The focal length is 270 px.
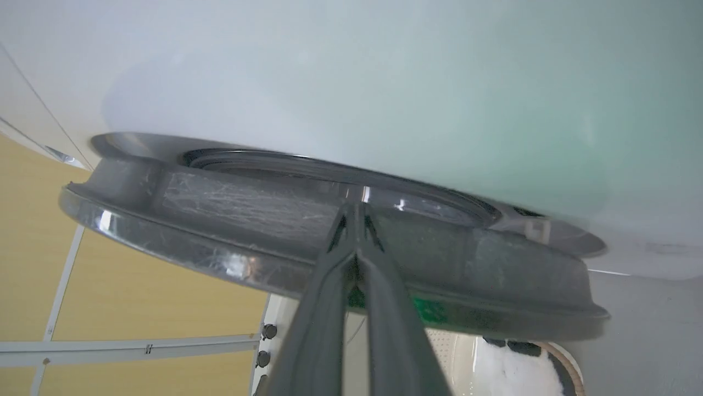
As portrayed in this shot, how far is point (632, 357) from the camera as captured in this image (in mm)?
425

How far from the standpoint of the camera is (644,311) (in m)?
0.430

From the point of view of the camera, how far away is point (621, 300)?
45.5 cm

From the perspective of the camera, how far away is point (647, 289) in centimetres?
43.4

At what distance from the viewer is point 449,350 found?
2.027 ft

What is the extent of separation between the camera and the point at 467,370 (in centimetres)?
60.1

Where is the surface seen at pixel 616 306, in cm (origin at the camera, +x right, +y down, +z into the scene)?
(47.3, 19.9, 45.7)

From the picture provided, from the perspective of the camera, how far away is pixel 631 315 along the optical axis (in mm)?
441

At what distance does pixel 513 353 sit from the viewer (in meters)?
0.459
